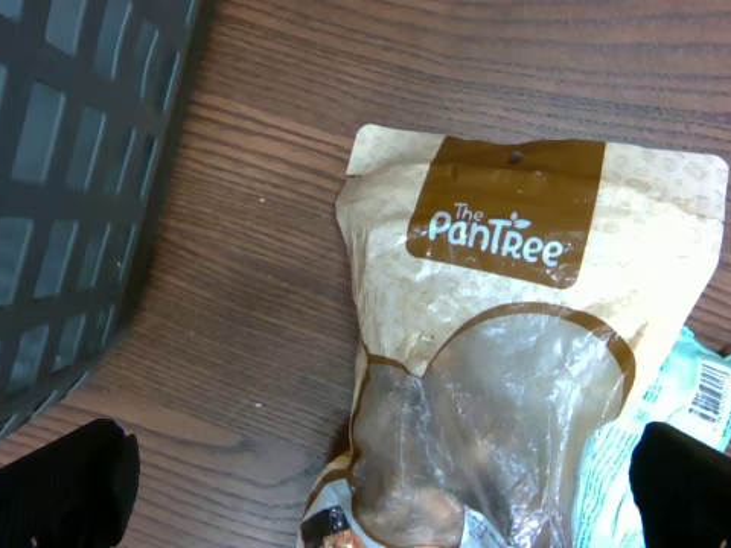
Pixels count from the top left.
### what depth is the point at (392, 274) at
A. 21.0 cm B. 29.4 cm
A

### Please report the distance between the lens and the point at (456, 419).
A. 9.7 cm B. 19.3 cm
B

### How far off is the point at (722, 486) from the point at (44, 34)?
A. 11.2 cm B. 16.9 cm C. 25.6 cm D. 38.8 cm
B

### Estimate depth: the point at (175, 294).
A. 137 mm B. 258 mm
B

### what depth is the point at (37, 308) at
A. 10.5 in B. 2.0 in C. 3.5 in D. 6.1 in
D

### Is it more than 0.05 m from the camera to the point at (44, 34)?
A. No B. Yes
B

